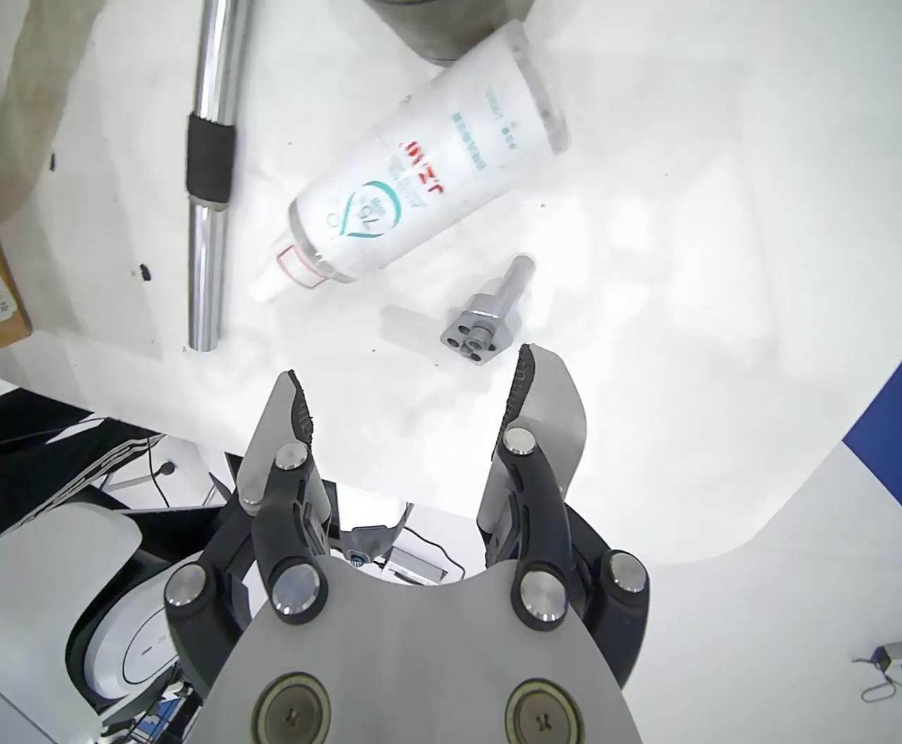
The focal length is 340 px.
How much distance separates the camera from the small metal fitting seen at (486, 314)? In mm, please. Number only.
135

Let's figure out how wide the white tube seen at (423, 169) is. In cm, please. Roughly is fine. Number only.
4

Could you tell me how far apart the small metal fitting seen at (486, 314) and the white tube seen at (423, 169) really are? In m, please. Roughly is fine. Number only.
0.06

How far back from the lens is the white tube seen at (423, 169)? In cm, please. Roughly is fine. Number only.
10

